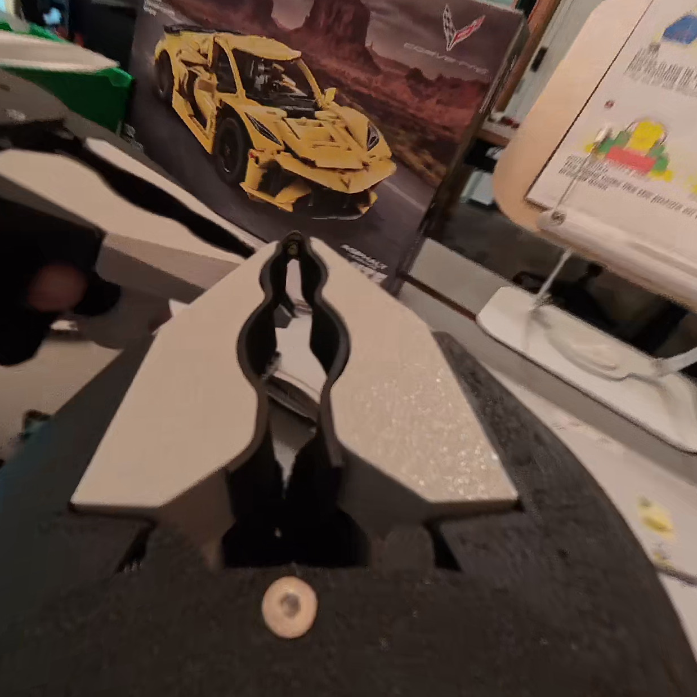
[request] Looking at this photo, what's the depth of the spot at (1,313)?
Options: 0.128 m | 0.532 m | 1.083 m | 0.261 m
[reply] 0.128 m
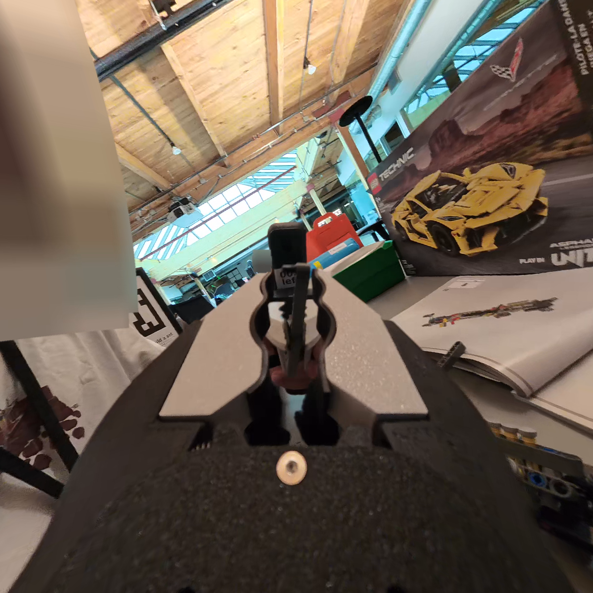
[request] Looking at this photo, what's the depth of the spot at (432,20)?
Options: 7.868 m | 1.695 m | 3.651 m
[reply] 3.651 m
